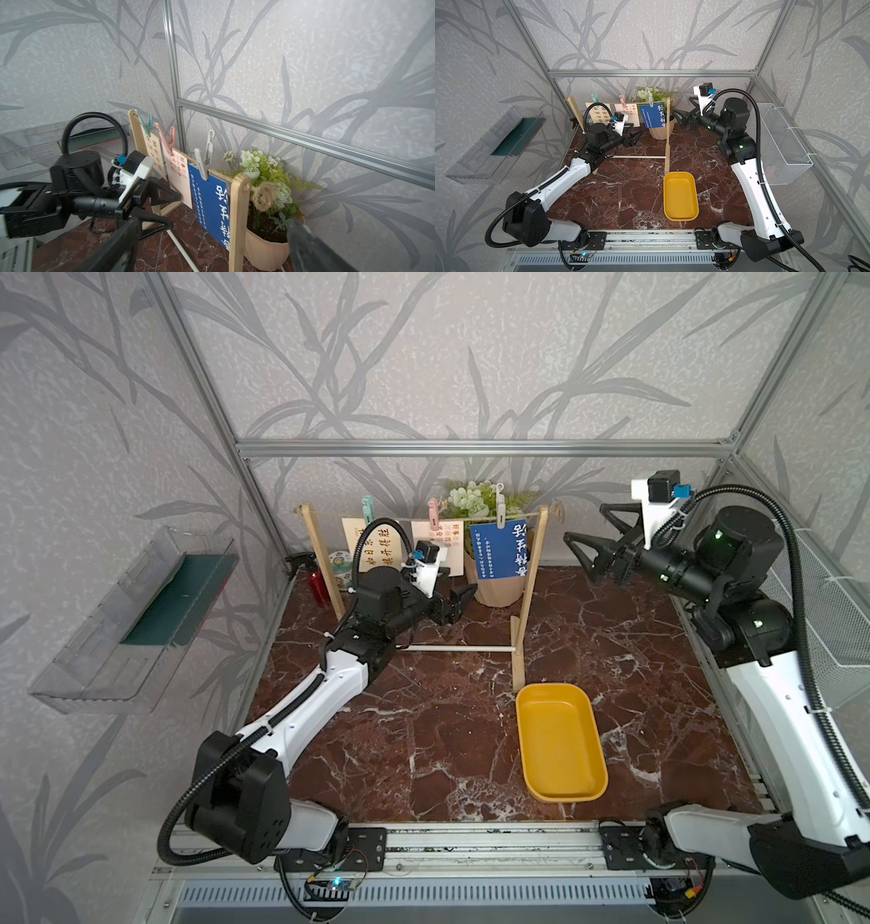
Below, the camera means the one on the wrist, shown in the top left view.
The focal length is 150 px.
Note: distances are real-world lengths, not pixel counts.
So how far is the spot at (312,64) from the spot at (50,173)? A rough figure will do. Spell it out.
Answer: Sixty-one centimetres
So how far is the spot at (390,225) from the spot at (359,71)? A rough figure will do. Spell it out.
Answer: Thirty-seven centimetres
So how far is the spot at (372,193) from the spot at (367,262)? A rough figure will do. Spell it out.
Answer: Twenty-two centimetres
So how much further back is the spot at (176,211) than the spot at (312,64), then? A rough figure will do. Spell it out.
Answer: Twenty-nine centimetres
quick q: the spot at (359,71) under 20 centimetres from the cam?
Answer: No
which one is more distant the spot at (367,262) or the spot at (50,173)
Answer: The spot at (367,262)
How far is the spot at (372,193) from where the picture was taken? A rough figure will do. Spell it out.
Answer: Forty centimetres
